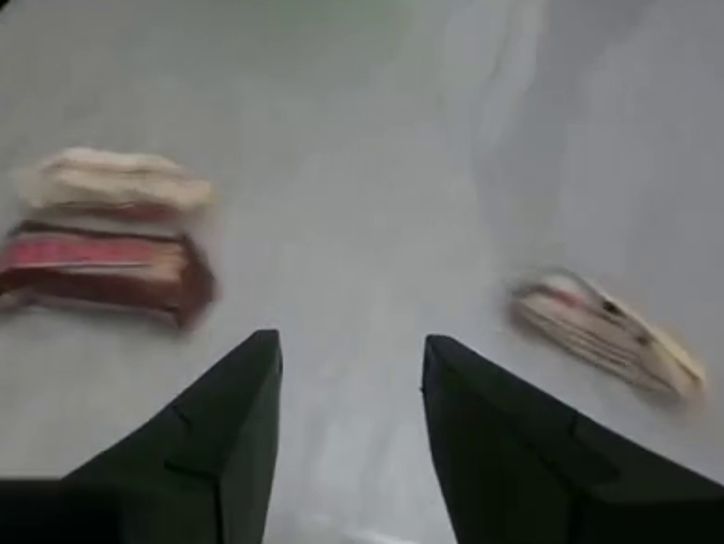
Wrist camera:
So which is further, the spot at x=270, y=433 or the spot at x=47, y=287?

The spot at x=47, y=287.

Tell me the distance from the viewpoint to the spot at x=706, y=43. Report lengths in cm.

Approx. 34.0 centimeters.

Estimate the distance between the camera and the spot at x=319, y=462. Report lengths in cm.

Approx. 21.3 centimeters.

What is the true 3D distance from the spot at x=270, y=433 to the spot at x=47, y=287? Report lengths in cm.

Approx. 16.7 centimeters.

